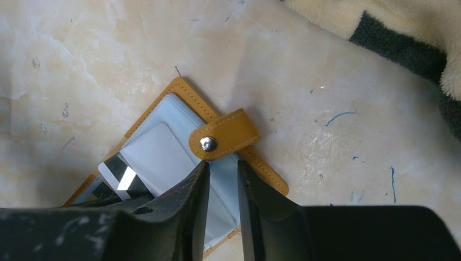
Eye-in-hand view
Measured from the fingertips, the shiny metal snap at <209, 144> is 1.8 centimetres away.
